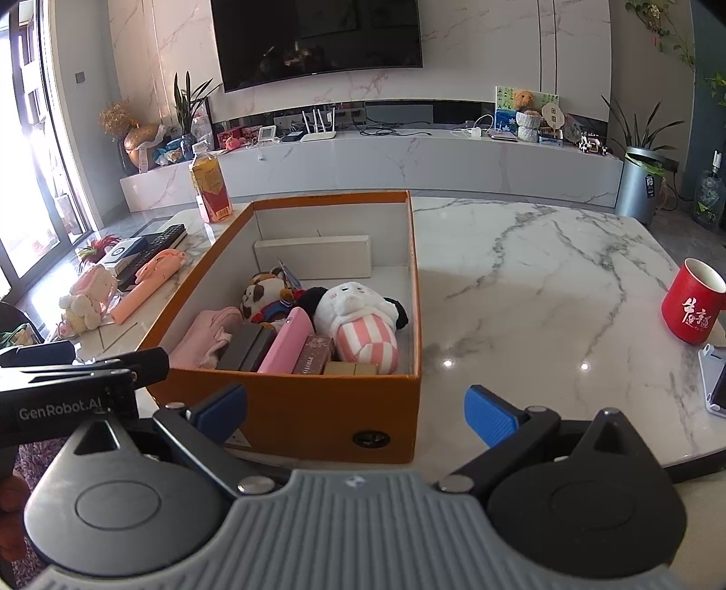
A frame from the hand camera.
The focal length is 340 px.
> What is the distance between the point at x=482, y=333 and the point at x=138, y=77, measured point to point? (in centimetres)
Estimated: 272.6 centimetres.
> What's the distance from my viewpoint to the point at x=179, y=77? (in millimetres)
The point at x=179, y=77 sits about 1652 millimetres away.
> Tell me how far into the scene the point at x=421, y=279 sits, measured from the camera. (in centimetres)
I'd say 44.9 centimetres.
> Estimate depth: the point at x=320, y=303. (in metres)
0.330 metres from the camera.
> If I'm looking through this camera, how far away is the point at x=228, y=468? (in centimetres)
The point at x=228, y=468 sits about 6.2 centimetres away.
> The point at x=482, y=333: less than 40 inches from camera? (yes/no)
Yes.
